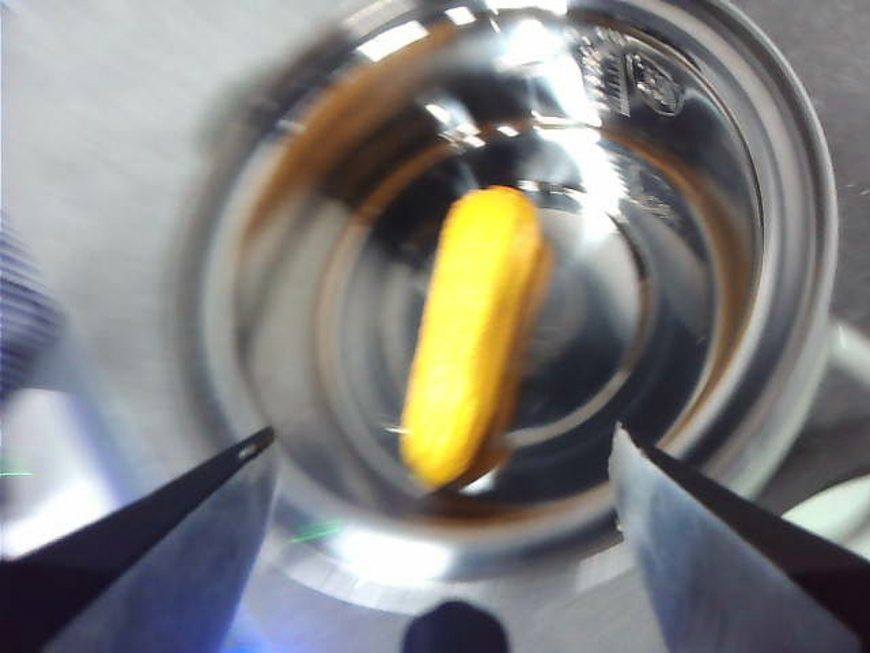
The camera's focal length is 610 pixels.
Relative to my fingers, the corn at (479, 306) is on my right.
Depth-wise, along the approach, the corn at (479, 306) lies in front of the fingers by 10.9 cm.
